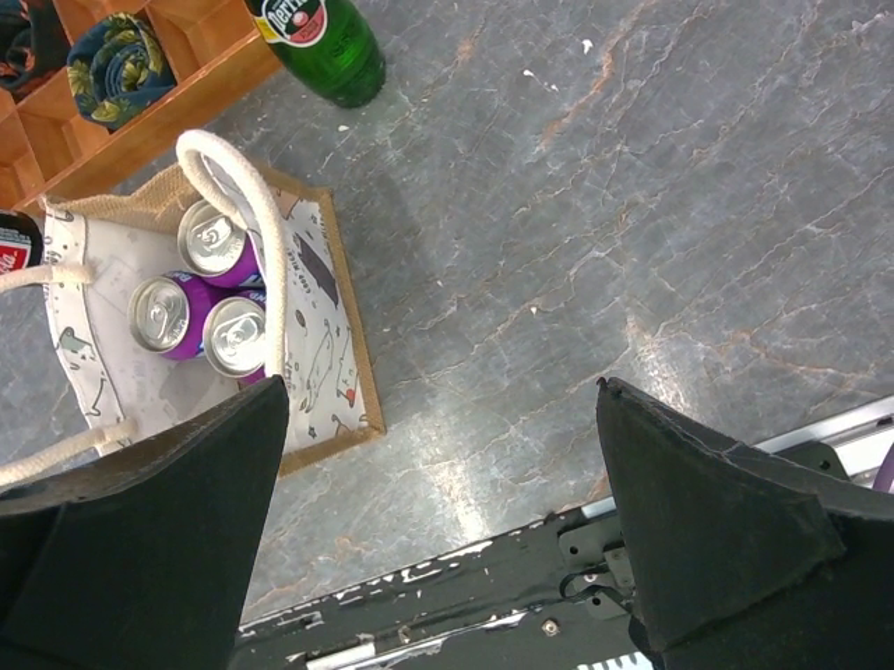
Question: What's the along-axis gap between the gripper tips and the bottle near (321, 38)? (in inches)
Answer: 12.1 in

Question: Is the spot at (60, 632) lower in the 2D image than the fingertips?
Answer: yes

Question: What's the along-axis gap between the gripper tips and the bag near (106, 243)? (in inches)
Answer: 8.6 in

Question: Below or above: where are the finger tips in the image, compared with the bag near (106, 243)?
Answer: below

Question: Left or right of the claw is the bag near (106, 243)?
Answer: left

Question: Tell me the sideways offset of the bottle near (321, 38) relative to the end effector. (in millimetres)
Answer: 82 mm left

